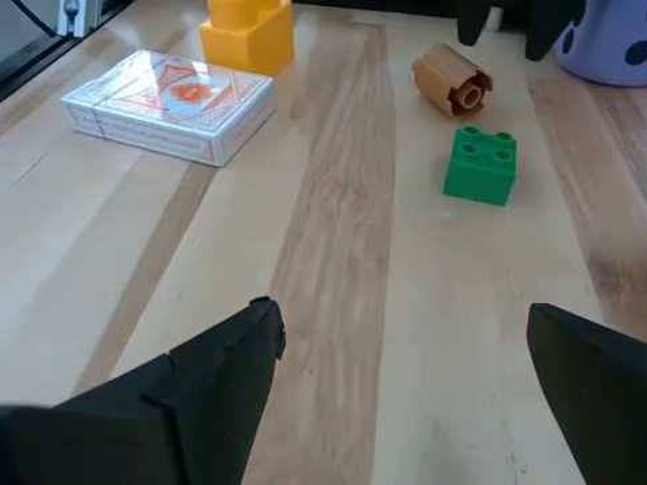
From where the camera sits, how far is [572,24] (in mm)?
289

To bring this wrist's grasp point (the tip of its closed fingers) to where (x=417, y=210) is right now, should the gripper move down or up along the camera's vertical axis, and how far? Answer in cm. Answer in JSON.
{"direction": "up", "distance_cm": 3.4}

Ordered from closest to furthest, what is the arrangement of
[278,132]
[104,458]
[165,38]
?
[104,458] < [278,132] < [165,38]

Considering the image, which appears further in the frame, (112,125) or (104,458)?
(112,125)

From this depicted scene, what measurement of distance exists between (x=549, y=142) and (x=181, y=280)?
21.5cm

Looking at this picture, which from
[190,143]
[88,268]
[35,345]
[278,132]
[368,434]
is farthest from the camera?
[278,132]

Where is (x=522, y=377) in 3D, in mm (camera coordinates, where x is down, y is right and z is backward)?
(48, 70, -149)

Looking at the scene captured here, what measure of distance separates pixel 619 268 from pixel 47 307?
23.4cm

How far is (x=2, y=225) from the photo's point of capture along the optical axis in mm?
204

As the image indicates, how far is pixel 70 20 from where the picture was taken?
1.103 feet

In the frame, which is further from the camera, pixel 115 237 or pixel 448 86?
pixel 448 86

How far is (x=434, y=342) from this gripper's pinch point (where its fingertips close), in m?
0.059

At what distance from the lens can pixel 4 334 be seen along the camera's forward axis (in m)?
0.166

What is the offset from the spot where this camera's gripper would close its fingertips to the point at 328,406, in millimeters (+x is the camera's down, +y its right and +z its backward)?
(35, -19, -37)

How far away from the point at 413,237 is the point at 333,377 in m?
0.076

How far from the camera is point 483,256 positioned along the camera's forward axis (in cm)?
18.8

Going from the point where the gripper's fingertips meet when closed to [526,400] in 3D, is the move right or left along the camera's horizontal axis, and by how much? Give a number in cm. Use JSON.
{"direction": "right", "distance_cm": 4.8}

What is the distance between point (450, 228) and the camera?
0.200 meters

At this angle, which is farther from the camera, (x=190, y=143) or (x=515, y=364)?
(x=190, y=143)

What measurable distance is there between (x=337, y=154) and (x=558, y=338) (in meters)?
0.171

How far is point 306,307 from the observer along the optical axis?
0.171 m

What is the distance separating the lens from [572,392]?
8.3 centimetres

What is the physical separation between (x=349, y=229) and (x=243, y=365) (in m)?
0.122

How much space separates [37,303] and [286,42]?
218 mm

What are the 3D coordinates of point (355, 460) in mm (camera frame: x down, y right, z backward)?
(66, 10, -133)

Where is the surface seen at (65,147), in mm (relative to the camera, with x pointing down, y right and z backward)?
(-50, -135, -244)

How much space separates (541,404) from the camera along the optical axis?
0.467 ft
